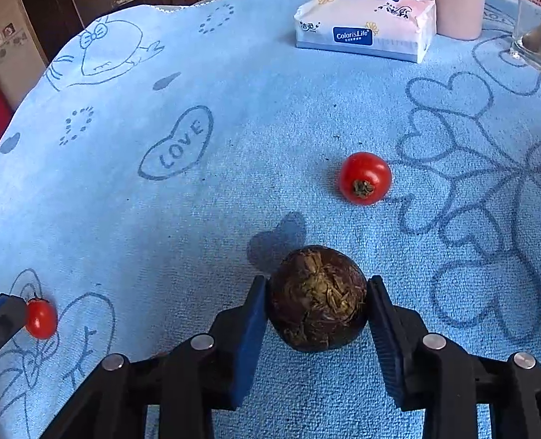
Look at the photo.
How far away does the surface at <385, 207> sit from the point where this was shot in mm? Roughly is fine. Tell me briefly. Somewhere near 155 millimetres.
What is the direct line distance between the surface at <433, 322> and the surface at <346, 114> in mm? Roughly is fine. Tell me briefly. Roughly 149 millimetres in a straight line.
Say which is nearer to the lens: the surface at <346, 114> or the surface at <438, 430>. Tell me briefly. the surface at <438, 430>
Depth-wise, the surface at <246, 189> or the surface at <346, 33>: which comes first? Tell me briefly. The surface at <246, 189> is closer to the camera.
